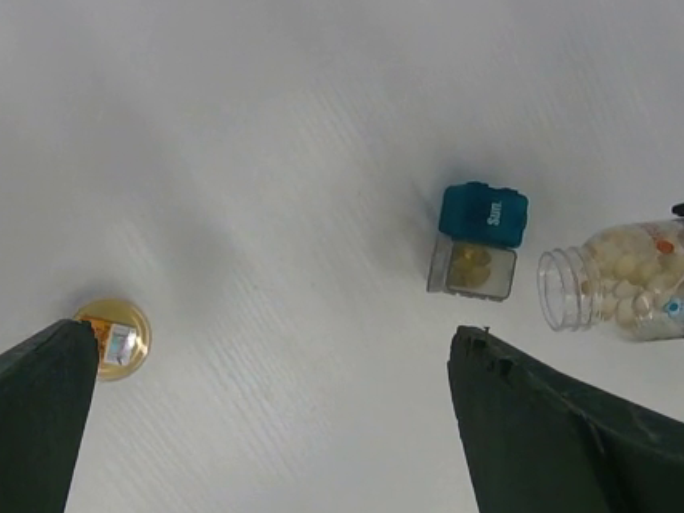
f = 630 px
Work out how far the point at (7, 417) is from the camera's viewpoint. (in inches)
3.8 in
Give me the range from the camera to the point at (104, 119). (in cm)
27.8 cm
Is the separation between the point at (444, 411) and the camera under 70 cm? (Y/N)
Y
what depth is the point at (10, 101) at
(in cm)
26.4 cm
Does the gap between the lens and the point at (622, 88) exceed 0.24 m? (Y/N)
Y
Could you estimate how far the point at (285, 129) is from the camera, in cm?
30.9 cm
